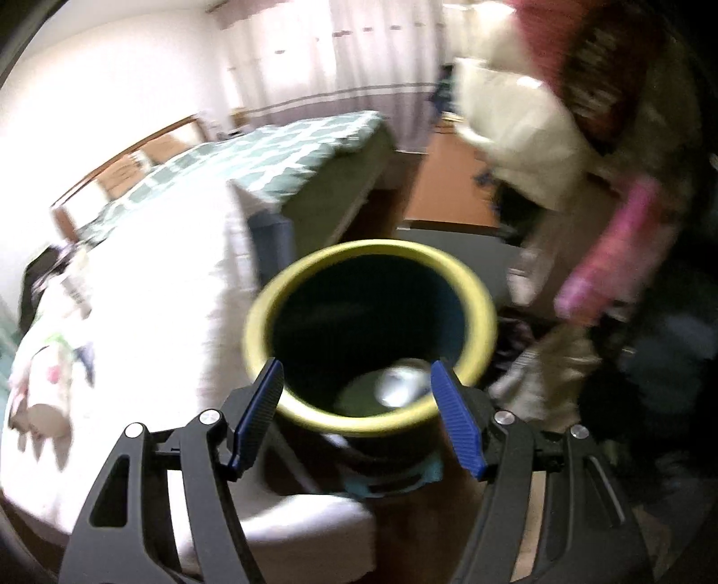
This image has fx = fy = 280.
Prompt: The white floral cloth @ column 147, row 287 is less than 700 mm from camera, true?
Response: Yes.

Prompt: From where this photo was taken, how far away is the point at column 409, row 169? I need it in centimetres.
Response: Close to 234.6 cm.

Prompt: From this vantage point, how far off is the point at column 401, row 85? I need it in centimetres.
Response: Somewhere near 208.8 cm.

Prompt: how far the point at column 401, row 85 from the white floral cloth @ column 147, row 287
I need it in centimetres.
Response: Best guess: 280.4 cm.

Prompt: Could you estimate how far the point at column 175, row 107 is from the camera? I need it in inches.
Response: 77.8 in, roughly.

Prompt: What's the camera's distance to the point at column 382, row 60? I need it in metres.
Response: The depth is 1.958 m.

